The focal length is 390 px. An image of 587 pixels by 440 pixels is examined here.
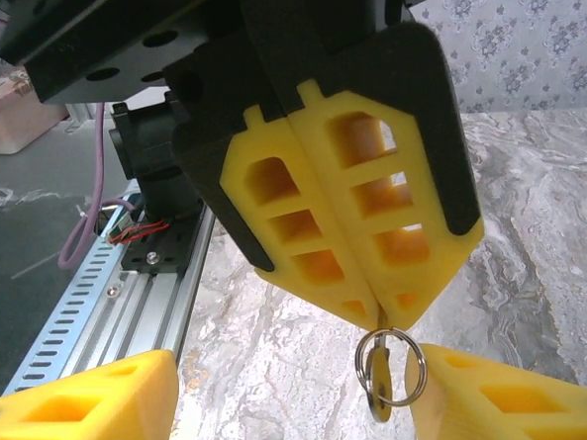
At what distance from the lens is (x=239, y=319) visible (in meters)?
0.346

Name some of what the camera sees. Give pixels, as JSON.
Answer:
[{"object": "thin purple cable", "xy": [101, 156]}]

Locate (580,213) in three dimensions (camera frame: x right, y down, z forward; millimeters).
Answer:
(321, -8, 434)

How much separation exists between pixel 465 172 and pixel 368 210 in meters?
0.019

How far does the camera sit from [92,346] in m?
0.332

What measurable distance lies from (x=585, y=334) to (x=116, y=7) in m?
0.390

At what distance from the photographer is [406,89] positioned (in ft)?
0.190

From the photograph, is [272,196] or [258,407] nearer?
[272,196]

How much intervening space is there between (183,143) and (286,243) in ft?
0.098

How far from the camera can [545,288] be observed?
1.164 feet

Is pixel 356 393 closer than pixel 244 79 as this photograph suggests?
No

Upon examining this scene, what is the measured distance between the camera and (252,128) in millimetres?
69

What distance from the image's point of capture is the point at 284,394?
0.291 metres

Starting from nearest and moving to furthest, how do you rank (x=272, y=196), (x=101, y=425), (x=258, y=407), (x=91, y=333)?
(x=101, y=425), (x=272, y=196), (x=258, y=407), (x=91, y=333)

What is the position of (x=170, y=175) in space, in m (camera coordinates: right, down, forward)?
(-0.133, -0.048, 0.415)

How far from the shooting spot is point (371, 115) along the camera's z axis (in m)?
0.062

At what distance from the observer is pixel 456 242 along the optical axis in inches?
2.86

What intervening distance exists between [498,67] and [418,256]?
0.725 m
